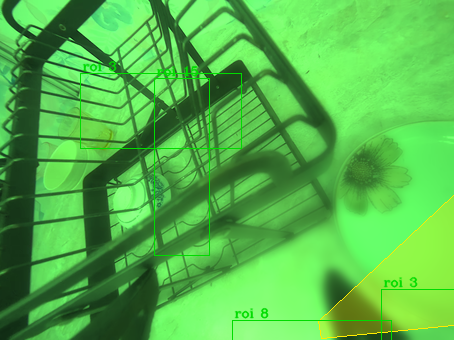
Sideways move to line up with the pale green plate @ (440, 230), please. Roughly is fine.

right by 9 inches

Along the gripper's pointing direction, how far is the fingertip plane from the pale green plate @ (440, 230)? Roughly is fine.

around 4 inches

